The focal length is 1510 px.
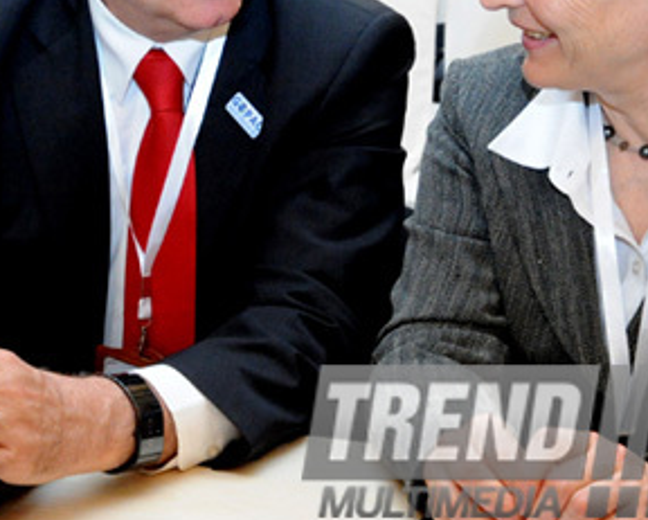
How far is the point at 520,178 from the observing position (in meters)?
1.58

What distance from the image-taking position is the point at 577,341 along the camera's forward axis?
5.23ft

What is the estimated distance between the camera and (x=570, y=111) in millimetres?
1597

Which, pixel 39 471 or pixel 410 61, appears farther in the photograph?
pixel 410 61

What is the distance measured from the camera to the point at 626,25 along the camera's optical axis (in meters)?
1.48

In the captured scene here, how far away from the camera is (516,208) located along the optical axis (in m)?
1.59

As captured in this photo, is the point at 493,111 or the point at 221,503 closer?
the point at 221,503

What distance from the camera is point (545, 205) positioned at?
1.58m

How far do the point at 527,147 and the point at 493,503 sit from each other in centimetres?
49

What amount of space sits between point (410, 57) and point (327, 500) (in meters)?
0.65

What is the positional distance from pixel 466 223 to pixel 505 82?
6.5 inches

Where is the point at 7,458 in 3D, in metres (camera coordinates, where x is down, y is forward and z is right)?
(0.17, 1.27, -0.27)

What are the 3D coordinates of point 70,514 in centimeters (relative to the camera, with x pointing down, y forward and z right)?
(22, 131, -22)

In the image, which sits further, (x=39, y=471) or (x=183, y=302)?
(x=183, y=302)

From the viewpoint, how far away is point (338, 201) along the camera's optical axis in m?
1.70

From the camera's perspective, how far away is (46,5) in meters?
1.80

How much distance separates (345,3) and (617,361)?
530 millimetres

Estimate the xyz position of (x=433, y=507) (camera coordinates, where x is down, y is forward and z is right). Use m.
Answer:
(0.20, 1.26, 0.09)

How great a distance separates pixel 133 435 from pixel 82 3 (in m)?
0.65

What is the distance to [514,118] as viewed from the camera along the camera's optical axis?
1.61 metres

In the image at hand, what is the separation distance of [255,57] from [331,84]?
95 millimetres
